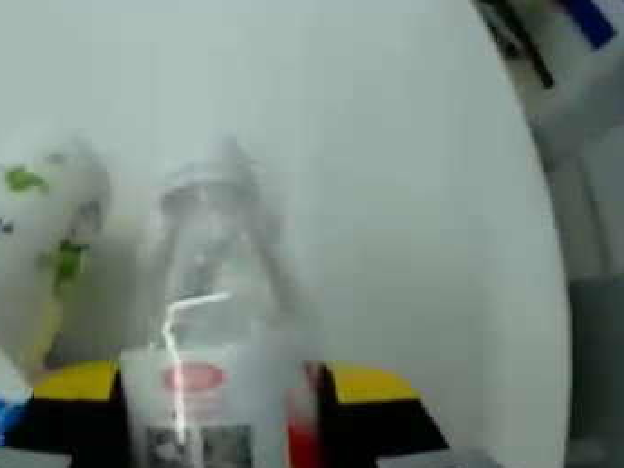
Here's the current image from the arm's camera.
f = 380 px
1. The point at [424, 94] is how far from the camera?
216 millimeters.
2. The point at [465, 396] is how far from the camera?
147 millimeters.
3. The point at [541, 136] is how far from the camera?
226 millimeters.
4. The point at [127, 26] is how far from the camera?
199 millimeters.
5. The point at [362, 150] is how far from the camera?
187 millimeters.
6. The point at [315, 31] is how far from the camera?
224 millimeters.
